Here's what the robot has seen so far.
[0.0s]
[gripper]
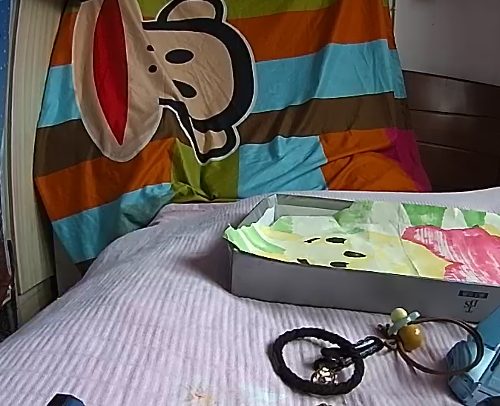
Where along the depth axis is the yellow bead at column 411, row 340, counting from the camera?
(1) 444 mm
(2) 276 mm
2
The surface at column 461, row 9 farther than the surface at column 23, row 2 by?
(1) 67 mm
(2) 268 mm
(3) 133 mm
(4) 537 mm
4
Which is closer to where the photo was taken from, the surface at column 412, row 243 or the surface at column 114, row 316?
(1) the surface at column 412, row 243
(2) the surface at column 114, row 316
2
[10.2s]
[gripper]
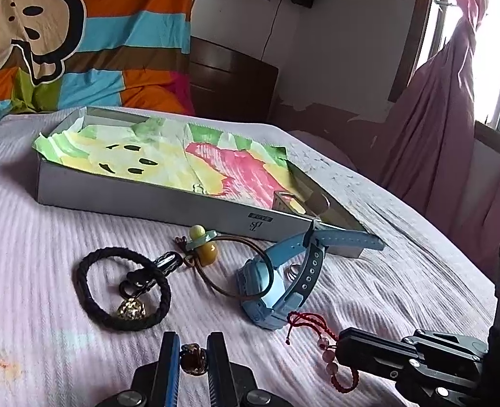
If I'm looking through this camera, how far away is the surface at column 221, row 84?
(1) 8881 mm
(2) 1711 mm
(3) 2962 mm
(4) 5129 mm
2
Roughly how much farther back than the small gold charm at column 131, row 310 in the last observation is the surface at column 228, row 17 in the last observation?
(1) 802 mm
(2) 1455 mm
2
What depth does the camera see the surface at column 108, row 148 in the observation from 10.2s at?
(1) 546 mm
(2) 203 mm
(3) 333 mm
3
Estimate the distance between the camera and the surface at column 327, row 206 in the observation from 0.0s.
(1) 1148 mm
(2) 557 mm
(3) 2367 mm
2
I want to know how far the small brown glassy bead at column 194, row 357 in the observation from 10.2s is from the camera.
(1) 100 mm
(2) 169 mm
1
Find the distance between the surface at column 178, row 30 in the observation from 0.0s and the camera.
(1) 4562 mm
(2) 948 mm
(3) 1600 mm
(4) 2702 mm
3
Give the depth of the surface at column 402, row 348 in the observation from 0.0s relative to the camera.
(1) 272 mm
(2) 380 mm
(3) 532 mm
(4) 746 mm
1
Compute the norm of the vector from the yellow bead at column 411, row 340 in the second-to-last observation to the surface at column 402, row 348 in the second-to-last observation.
10 mm
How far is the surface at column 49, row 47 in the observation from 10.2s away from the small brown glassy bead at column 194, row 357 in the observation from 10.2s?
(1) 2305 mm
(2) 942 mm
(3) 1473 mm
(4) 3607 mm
3
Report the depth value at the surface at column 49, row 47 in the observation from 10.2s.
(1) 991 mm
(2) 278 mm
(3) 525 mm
1
